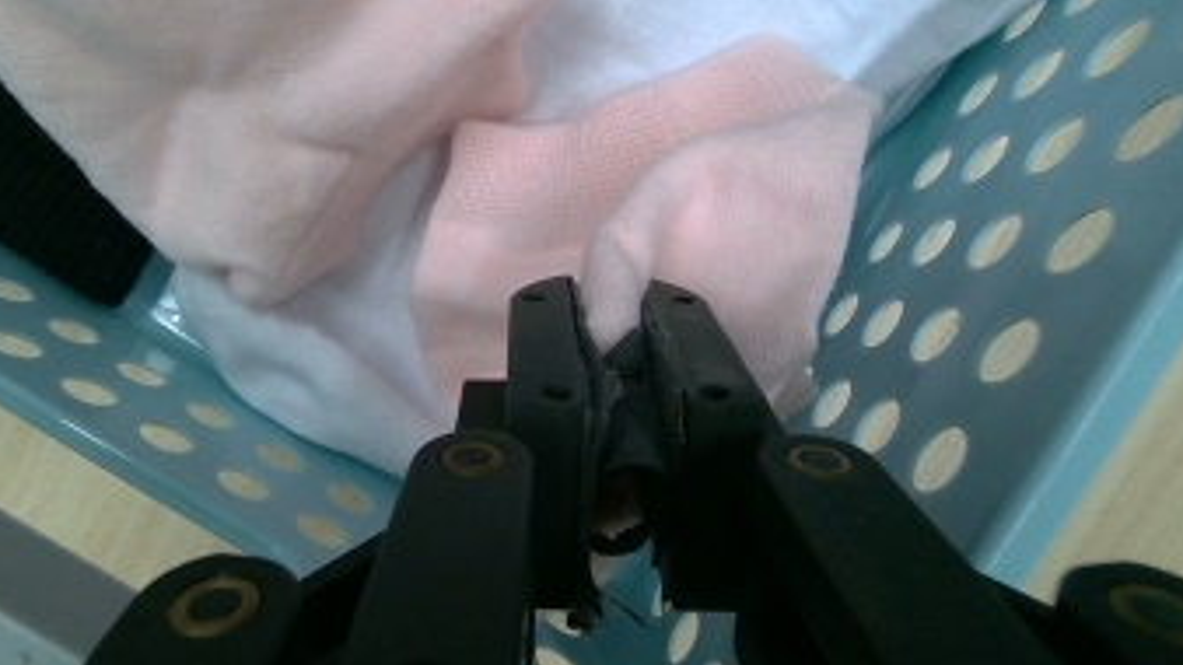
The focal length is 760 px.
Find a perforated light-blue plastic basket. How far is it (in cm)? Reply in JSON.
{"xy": [1069, 194], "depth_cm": 9.5}
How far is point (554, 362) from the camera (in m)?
0.09
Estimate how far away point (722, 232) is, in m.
0.12
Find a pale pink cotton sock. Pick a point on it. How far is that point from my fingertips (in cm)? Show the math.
Where the fingertips would meet: at (600, 355), depth ≈ 11.4 cm
Pale pink cotton sock: at (687, 190), depth ≈ 11.3 cm
Forward = object depth − fingertip depth = 11.3 − 11.4 = -0.1 cm
Right of the fingertips ≈ 1.3 cm
Down from the fingertips ≈ -2.4 cm
Straight-line distance = √(forward² + right² + down²) = √((-0.1)² + 1.3² + (-2.4)²) = 2.7 cm
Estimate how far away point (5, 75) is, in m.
0.11
